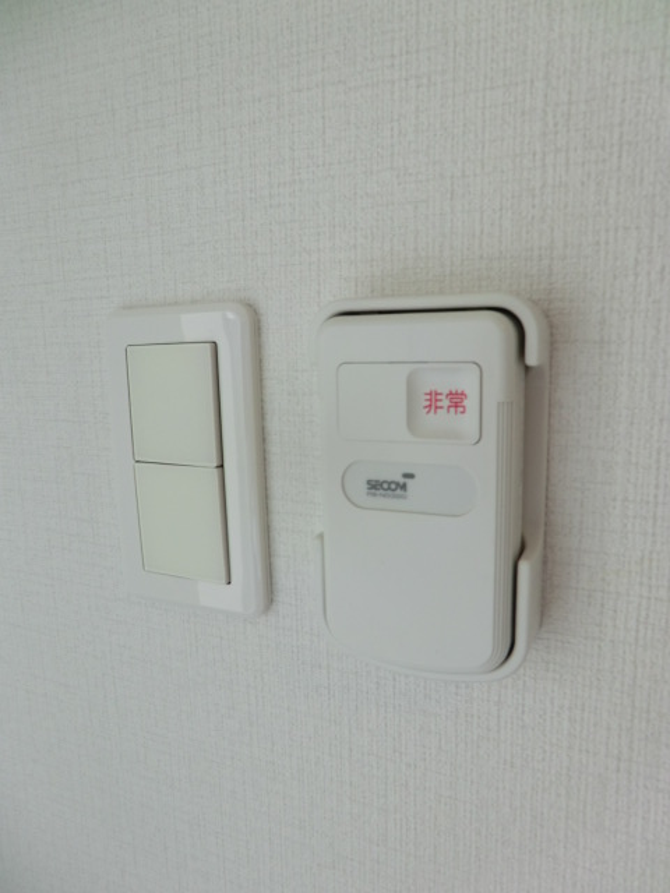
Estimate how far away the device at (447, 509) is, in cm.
19.3
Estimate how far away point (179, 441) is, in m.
0.233
